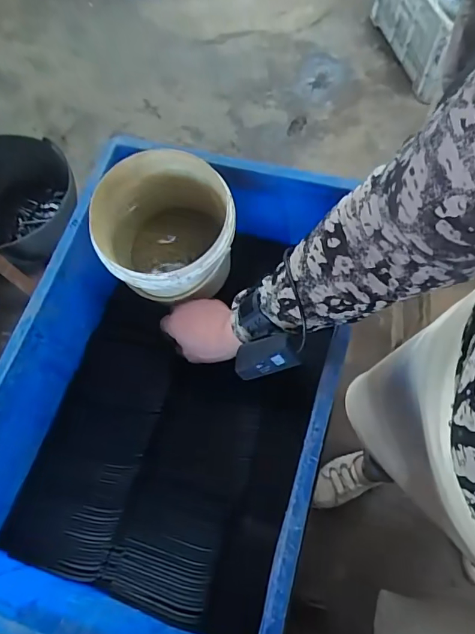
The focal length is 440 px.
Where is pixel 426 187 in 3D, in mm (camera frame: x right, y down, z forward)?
(96, -66, 227)

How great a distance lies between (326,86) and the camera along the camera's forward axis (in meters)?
1.723

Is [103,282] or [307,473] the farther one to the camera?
[103,282]

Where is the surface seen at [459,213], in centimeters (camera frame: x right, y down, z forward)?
(10.8, -5.0, 21.5)

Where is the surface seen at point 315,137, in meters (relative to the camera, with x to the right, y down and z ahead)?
(0.278, -0.637, 1.579)

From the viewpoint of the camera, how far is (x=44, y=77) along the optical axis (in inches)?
68.87

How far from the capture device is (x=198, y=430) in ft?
1.848

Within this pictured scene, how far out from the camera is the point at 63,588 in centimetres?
47.8

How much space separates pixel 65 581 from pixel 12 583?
0.059 m

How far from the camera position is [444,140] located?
0.210m

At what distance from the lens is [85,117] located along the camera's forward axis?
1646 mm

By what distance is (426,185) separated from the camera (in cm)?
22.6

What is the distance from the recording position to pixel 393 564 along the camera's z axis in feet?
3.477

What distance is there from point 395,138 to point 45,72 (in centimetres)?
138.9

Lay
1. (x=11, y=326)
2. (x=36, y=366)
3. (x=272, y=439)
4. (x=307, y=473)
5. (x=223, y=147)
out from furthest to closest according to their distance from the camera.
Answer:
(x=223, y=147), (x=11, y=326), (x=272, y=439), (x=36, y=366), (x=307, y=473)

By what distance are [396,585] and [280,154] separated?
135.1cm

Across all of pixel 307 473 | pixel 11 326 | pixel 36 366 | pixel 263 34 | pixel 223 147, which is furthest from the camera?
pixel 263 34

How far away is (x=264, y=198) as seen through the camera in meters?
0.562

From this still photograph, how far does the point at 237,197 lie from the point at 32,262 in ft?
3.120

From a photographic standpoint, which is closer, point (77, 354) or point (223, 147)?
point (77, 354)

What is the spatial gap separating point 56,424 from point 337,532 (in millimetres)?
816

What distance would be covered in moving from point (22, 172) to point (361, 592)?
1.474 meters

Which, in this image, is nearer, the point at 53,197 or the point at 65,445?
the point at 65,445
